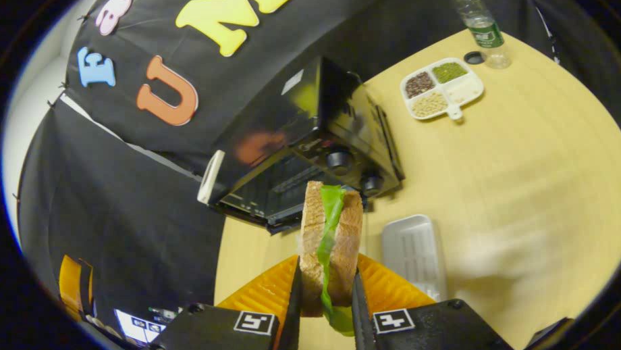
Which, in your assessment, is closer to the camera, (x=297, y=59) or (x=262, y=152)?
(x=262, y=152)

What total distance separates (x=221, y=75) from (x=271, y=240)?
0.559 m

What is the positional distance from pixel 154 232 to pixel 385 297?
3.661 ft

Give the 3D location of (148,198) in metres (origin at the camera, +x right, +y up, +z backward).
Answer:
(-0.732, -0.128, -0.766)

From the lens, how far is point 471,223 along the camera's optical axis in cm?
21.1

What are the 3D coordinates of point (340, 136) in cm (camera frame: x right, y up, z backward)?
(3.2, 4.8, -22.9)

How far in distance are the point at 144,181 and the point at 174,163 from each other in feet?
0.679

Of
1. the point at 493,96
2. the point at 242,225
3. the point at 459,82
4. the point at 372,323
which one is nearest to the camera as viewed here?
the point at 372,323

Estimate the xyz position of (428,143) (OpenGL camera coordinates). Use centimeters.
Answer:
(19.2, 5.7, -31.2)

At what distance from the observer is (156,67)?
501 millimetres

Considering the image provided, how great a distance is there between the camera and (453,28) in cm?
32.9

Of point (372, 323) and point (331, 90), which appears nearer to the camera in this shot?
point (372, 323)

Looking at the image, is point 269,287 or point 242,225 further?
point 242,225

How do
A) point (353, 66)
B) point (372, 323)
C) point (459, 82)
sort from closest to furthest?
point (372, 323), point (459, 82), point (353, 66)

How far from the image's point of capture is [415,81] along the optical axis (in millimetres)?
362

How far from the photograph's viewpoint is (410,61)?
16.32 inches

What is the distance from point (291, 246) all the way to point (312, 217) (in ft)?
1.177

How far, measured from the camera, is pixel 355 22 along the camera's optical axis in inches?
15.43

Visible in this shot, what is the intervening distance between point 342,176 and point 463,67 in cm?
33.5

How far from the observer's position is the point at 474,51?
276 mm

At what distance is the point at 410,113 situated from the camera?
0.351 metres

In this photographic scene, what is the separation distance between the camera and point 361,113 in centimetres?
29.5

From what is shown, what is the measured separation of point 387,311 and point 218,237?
0.994 meters
